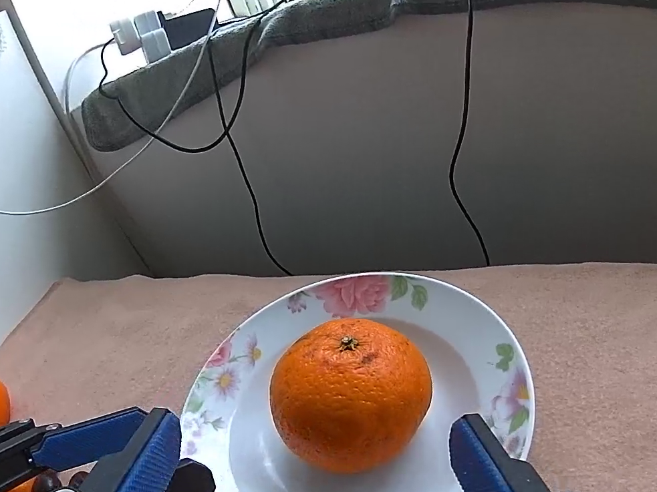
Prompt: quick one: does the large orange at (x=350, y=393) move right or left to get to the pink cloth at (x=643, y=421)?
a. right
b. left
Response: a.

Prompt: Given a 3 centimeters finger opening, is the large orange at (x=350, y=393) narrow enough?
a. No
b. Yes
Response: a.

